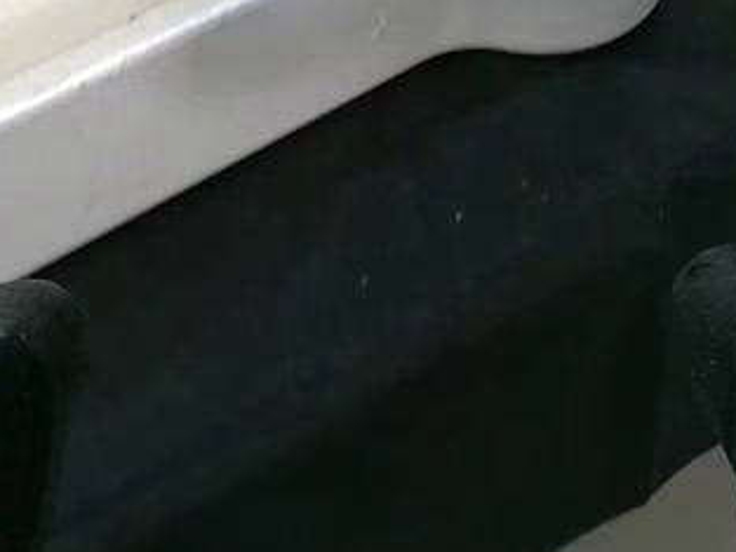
<question>From where this photo was taken, how far away is pixel (551,156) (centimeters)? A rough figure will do. Use a full sentence.</question>
<answer>Relative to the camera, pixel (551,156) sits at a depth of 22 cm.</answer>
<question>Give the depth of pixel (363,151) relative to the camera. In centimeters, please. A rough figure will do. Use a full sentence.</question>
<answer>Along the camera's viewing axis, pixel (363,151) is 22 cm out.</answer>
<question>What distance separates pixel (586,139) from the camera (centimeters)? A rough figure will do. Use a full sentence.</question>
<answer>Pixel (586,139) is at a depth of 22 cm.</answer>
<question>Would pixel (727,311) be farther from the viewpoint than pixel (452,106)?</question>
<answer>No.</answer>
